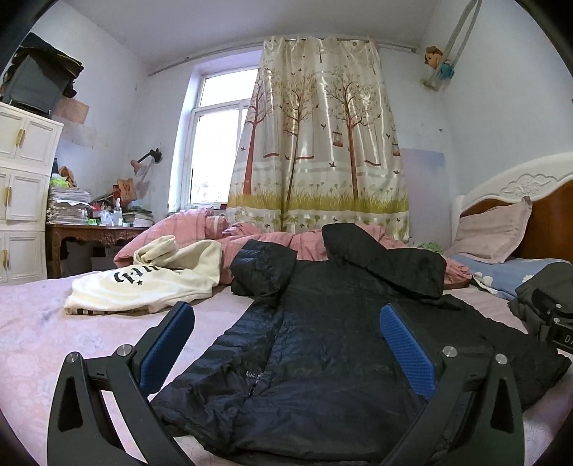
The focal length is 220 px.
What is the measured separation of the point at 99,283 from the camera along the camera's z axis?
1.344 ft

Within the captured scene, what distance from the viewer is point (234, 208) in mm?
1355

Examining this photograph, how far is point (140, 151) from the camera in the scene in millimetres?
1651

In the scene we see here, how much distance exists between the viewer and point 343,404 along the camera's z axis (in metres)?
0.16

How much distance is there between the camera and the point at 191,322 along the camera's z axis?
0.322 ft

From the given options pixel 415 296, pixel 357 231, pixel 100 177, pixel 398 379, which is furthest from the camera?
pixel 100 177

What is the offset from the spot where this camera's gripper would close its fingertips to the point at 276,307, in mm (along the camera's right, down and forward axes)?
(-18, 127, 372)

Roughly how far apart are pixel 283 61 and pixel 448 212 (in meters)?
1.74

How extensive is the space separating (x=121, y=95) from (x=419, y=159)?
2813 millimetres

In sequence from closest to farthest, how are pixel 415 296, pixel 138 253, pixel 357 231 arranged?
1. pixel 415 296
2. pixel 138 253
3. pixel 357 231

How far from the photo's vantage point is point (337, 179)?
1246mm

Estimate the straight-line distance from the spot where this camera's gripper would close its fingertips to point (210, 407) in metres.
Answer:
0.14

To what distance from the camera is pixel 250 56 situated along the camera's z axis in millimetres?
1542

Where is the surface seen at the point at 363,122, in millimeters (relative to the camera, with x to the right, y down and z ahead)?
(556, -810, 1311)

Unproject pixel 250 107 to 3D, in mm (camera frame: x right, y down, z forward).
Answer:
(-244, -951, 1381)

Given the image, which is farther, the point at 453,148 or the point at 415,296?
the point at 453,148

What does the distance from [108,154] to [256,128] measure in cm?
148.2

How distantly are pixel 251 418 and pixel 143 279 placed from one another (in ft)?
1.54

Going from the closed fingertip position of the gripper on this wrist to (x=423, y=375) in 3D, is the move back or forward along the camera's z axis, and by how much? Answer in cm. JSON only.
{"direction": "back", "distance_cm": 7.5}

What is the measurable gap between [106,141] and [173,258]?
1.84m

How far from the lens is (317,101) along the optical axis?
1.26m

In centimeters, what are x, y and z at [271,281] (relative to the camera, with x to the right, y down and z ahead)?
(-3.2, 11.2, 56.6)

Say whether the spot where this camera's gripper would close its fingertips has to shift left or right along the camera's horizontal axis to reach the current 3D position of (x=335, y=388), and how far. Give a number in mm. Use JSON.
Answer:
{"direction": "right", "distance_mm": 55}

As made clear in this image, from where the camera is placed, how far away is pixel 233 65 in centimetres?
166.5

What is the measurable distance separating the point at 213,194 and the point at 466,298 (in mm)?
1782

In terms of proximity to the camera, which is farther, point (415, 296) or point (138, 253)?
point (138, 253)

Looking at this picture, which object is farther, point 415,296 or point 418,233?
point 418,233
